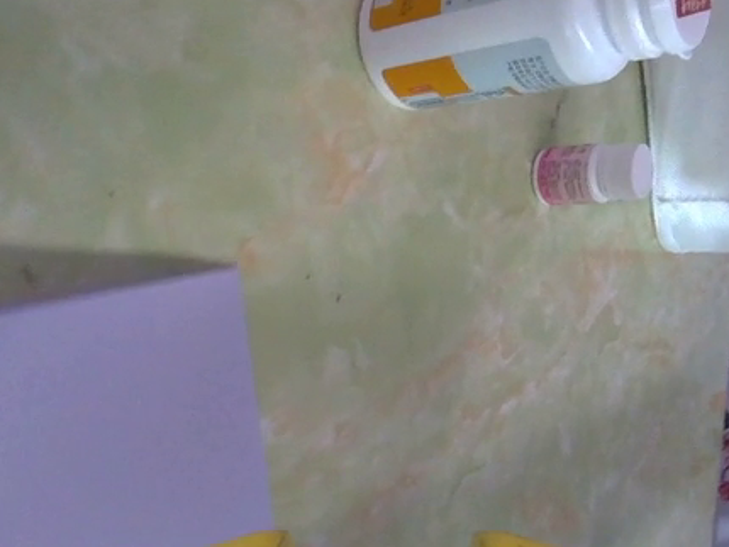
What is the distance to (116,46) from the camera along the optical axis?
0.591 feet

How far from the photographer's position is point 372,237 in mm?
255

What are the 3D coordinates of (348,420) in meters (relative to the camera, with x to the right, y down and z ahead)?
(-0.006, 0.056, 0.251)

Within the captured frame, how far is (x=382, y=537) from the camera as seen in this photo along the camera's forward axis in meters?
0.269

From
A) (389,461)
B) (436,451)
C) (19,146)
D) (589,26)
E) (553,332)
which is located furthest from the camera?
(553,332)

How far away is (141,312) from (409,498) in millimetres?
152

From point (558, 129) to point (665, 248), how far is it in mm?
169

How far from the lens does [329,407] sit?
243 millimetres

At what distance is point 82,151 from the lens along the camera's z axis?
0.175 m

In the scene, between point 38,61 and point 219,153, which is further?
point 219,153

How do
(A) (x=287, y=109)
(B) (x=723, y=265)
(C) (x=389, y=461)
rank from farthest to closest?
(B) (x=723, y=265), (C) (x=389, y=461), (A) (x=287, y=109)

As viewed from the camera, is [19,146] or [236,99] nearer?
[19,146]

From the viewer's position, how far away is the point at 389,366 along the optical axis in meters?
0.266

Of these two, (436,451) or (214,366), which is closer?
(214,366)

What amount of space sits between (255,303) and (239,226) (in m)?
0.026

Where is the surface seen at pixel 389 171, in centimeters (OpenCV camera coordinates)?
(1.0, -3.9, 26.0)

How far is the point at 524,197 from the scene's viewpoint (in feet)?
1.090

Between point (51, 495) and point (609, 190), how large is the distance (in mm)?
260

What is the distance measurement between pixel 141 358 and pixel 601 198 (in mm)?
228

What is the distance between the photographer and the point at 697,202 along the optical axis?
0.428 meters

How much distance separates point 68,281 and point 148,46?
0.068 meters

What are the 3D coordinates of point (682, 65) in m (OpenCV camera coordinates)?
(0.191, -0.125, 0.403)

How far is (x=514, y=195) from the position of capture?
12.82 inches
